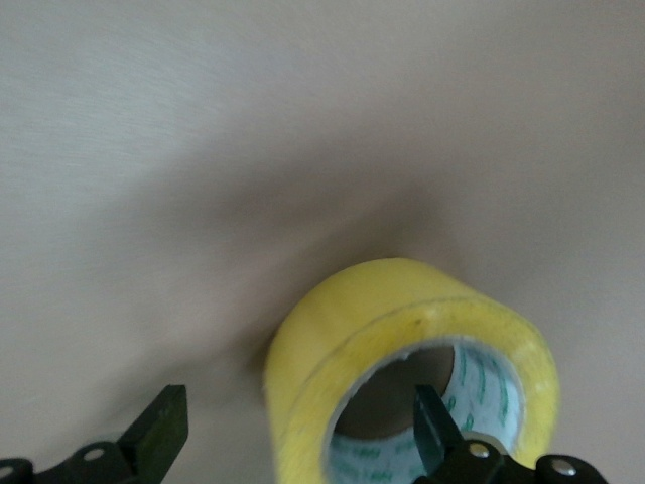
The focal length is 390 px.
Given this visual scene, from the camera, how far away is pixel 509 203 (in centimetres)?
17.7

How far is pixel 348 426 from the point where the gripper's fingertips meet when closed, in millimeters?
33

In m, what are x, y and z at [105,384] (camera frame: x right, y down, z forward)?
(-0.086, 0.054, 0.150)

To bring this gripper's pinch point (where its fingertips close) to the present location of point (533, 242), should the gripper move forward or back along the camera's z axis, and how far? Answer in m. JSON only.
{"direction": "forward", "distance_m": 0.021}

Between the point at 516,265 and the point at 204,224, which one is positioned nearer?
the point at 204,224

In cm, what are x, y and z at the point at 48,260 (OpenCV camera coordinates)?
(-9.8, 0.5, 13.6)

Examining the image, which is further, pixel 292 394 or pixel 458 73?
pixel 458 73

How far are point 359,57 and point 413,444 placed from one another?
16.7 cm

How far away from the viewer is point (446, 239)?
0.173m

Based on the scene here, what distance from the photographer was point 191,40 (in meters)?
0.133

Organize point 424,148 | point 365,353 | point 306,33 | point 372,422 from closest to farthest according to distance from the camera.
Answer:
1. point 365,353
2. point 306,33
3. point 424,148
4. point 372,422

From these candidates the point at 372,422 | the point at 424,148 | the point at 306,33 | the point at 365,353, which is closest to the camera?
the point at 365,353

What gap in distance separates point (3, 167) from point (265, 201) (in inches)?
3.40

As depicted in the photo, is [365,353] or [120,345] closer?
[365,353]

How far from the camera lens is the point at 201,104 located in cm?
13.8

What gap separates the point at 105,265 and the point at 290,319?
0.235 feet

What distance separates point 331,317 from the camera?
135mm

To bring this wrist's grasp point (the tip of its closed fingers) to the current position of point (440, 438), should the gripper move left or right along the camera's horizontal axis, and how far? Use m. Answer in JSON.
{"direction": "right", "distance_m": 0.044}

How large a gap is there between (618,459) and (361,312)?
223 millimetres

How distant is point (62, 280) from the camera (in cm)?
13.9

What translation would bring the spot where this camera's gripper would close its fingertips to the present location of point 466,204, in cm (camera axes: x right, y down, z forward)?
(7.2, -8.1, 0.7)

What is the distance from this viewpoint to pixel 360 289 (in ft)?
0.461

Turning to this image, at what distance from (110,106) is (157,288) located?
0.066 meters

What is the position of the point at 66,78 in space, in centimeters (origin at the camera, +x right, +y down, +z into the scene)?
(-8.5, -5.5, 12.6)

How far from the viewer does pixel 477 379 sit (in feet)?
0.542

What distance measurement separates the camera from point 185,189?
14.2 cm
